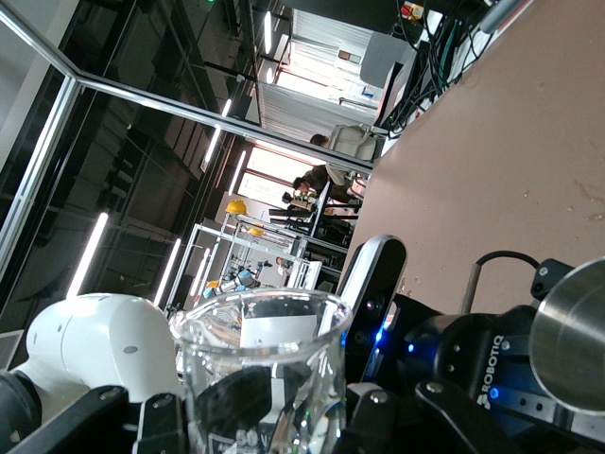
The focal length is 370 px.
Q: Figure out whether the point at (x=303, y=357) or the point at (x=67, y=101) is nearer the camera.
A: the point at (x=303, y=357)
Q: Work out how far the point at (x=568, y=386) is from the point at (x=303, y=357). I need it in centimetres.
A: 9.9 cm
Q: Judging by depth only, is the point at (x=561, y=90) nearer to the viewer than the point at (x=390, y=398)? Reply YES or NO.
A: NO
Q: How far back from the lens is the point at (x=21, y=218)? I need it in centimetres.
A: 126.9 cm
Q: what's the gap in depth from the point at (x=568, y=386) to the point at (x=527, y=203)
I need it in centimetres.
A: 25.9 cm
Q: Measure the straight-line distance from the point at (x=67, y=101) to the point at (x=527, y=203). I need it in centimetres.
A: 150.0 cm
